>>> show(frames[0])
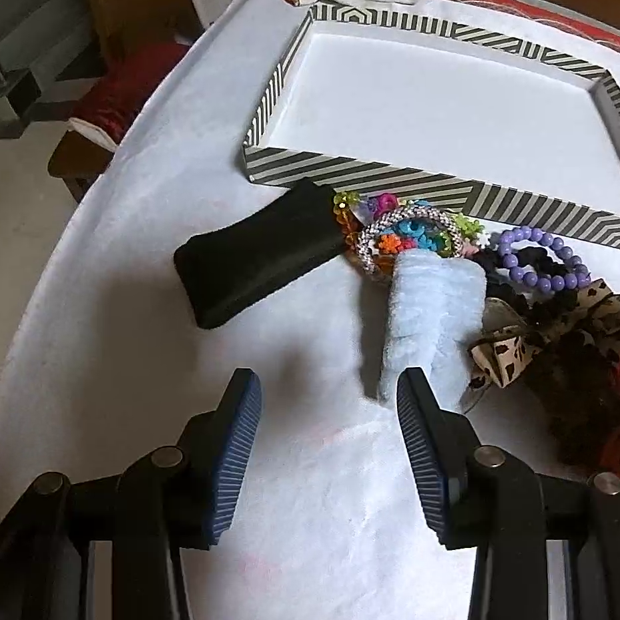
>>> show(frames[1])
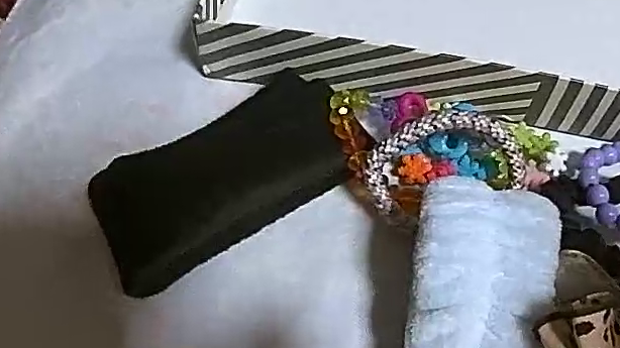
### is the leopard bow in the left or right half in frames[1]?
Right.

